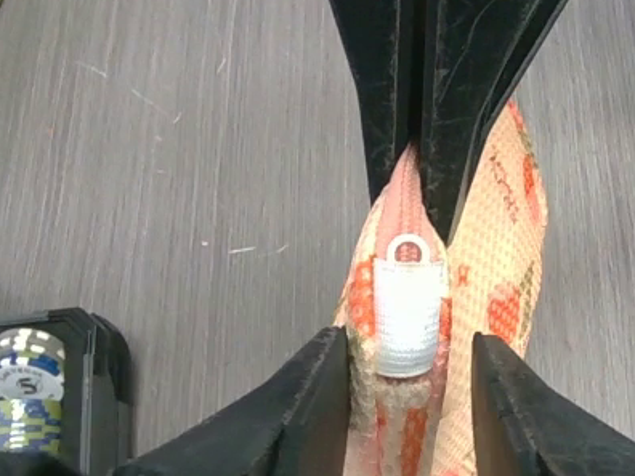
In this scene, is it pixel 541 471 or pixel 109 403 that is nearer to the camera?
pixel 541 471

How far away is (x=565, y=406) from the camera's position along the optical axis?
9.5 cm

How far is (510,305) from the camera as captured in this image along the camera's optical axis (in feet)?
0.586

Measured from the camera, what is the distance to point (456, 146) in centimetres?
12.8

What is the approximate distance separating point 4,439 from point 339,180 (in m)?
0.232

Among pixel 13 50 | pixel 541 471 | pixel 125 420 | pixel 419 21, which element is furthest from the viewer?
pixel 13 50

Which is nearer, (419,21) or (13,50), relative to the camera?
(419,21)

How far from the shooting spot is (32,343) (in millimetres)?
379

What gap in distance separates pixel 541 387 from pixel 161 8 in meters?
0.489

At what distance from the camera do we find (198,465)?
0.077 m

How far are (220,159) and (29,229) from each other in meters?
0.133

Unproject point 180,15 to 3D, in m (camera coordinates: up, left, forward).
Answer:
(0.160, 0.096, 0.524)

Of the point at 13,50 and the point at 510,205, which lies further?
the point at 13,50

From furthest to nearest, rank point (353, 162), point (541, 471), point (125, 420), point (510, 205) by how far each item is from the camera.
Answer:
1. point (353, 162)
2. point (125, 420)
3. point (510, 205)
4. point (541, 471)

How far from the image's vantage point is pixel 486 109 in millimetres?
125

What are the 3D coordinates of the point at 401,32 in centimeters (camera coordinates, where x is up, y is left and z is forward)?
(3.4, -1.4, 11.7)

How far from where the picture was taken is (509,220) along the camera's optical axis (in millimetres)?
182

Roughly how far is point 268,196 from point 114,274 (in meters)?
0.108

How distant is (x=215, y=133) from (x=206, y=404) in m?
0.179

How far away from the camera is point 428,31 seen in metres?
0.116

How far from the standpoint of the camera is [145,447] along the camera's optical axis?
16.30 inches

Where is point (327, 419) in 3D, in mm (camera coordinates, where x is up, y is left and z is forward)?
(-25, -2, 96)

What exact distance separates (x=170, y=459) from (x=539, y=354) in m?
0.334
